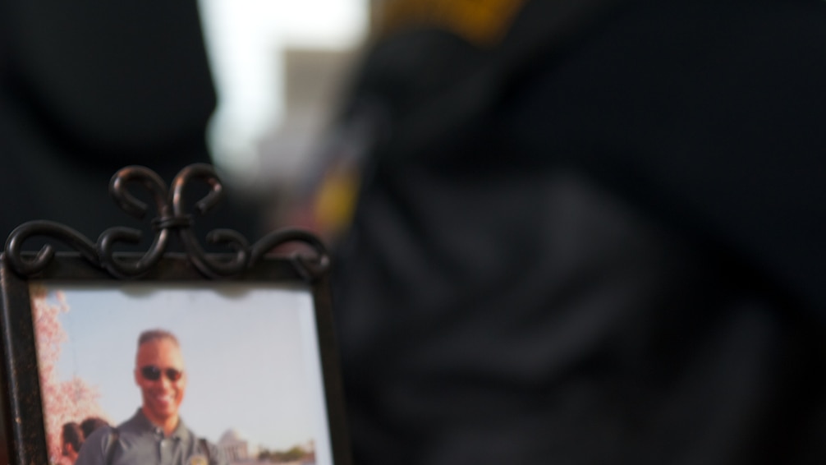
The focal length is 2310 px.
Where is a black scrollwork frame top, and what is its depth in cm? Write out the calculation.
Pixel: (164, 233)
Edges: (10, 233), (322, 243)
Size in pixels = √((322 - 10)² + (243 - 233)²) = 312 px
True size ≈ 9.5 cm
Depth = focal length × true size / size in pixels = 2310 × 9.5 / 312 = 70.3 cm
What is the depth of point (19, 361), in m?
0.669
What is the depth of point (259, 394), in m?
0.713
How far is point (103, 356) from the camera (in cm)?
68.4
